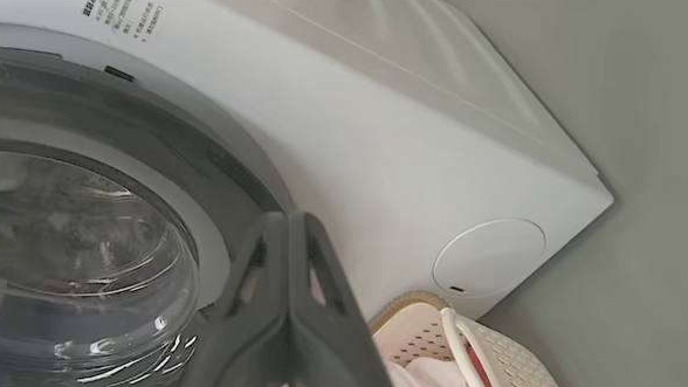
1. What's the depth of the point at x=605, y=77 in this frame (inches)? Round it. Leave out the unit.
23
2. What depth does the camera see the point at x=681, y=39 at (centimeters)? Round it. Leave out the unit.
52
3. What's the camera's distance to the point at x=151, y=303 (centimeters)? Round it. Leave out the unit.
54
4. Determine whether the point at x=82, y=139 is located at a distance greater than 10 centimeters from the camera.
yes
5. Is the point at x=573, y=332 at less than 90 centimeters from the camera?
yes
